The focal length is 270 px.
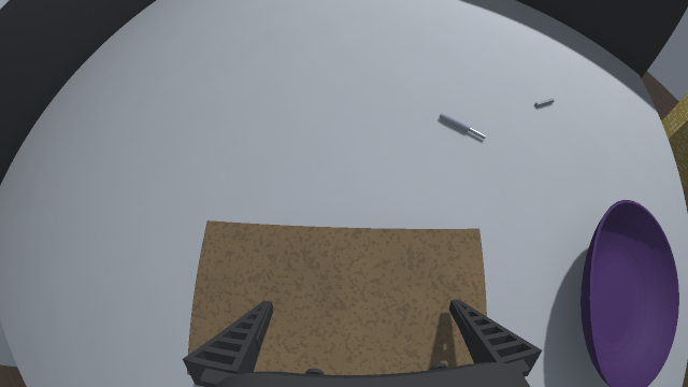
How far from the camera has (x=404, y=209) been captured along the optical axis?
20.2cm

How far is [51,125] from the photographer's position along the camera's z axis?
30.3 centimetres

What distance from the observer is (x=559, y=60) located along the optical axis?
301 mm

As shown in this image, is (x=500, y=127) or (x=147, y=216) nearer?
(x=147, y=216)

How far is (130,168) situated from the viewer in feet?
0.76

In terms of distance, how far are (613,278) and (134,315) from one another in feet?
1.43

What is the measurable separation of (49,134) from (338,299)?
0.62 meters

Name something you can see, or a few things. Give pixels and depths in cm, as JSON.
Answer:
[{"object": "plug", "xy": [460, 124], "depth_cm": 22.8}, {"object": "box", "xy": [341, 295], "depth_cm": 12.6}, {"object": "bowl", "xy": [618, 292], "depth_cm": 14.8}]

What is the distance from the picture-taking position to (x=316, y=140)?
0.23m

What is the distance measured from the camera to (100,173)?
0.765 feet

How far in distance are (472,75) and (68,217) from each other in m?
0.53

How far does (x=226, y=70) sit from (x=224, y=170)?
0.507 ft

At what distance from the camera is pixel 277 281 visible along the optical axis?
0.427 feet

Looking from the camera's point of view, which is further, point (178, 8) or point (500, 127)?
point (178, 8)

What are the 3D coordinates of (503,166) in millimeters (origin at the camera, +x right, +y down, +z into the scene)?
(146, -25, 216)

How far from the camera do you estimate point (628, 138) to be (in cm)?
23.2

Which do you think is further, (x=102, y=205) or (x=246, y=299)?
(x=102, y=205)

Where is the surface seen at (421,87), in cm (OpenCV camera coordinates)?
(8.2, -11.1, 26.0)
